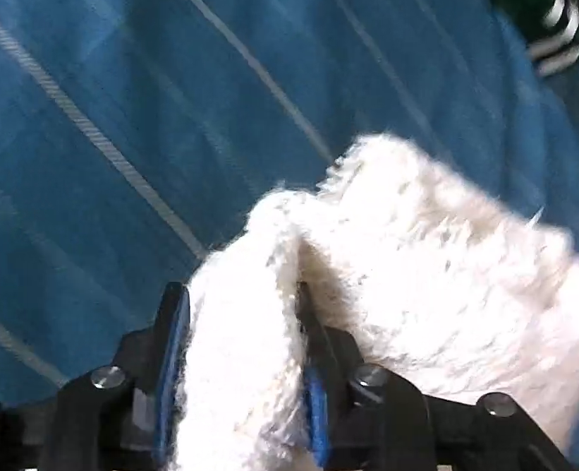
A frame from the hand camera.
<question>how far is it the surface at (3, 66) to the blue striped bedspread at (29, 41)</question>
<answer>roughly 13 mm</answer>
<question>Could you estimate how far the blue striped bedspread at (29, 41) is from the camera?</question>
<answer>roughly 115 mm</answer>
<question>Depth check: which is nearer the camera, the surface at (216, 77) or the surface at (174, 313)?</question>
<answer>the surface at (174, 313)</answer>
